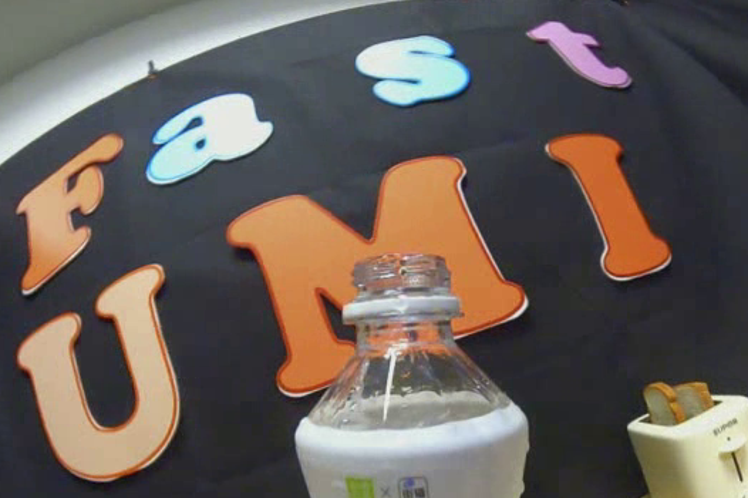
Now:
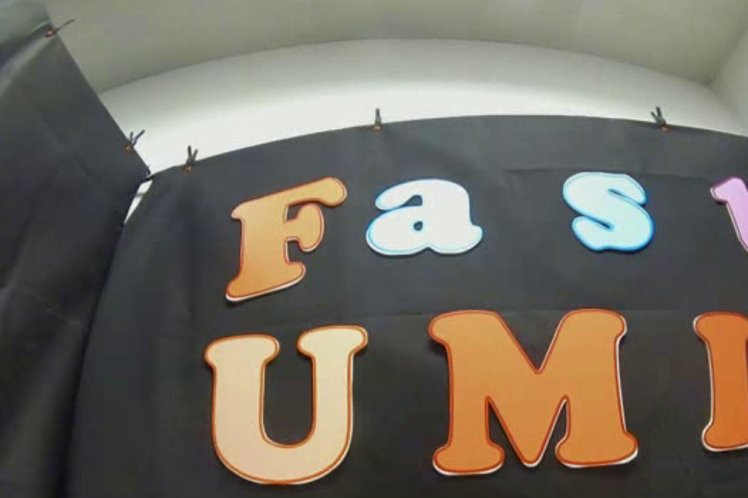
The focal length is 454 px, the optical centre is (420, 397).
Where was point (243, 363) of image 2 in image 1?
[53, 353]
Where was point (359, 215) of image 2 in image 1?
[137, 158]
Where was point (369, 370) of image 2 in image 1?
[174, 308]
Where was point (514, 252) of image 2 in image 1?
[312, 134]
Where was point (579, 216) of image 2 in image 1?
[380, 81]
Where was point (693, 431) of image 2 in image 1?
[588, 263]
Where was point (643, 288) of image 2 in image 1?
[473, 129]
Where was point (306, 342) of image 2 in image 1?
[103, 303]
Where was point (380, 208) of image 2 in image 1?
[158, 143]
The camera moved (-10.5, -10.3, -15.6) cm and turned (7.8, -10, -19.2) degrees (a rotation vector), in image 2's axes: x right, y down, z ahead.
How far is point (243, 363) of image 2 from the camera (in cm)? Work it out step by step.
In image 1: (53, 353)
Lens distortion: too large to triangulate
Depth by eye ≈ 82.7 cm
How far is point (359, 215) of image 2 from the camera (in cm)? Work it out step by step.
In image 1: (137, 158)
Lens distortion: too large to triangulate
Depth by eye ≈ 97.3 cm
